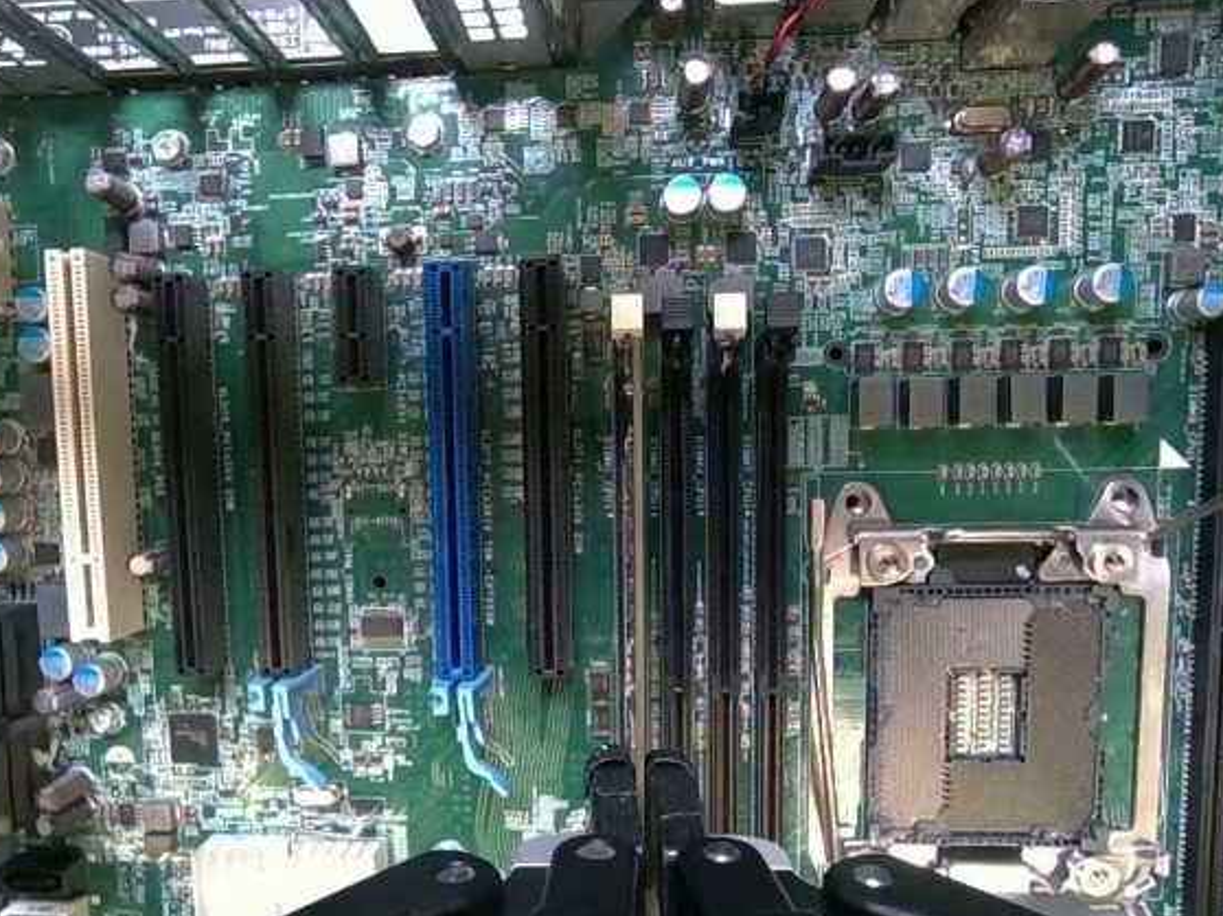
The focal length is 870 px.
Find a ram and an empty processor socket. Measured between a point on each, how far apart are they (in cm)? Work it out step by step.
Ram: at (636, 542), depth ≈ 19.0 cm
Empty processor socket: at (991, 706), depth ≈ 19.0 cm
Difference in the image plane ≈ 8.7 cm
Depth difference = 19.0 - 19.0 = 0.0 cm
Distance = √(difference in the image plane² + depth difference²) = √(8.7² + 0.0²) = 8.7 cm
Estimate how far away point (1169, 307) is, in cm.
18.0
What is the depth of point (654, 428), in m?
0.190
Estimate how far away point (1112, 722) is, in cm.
18.8
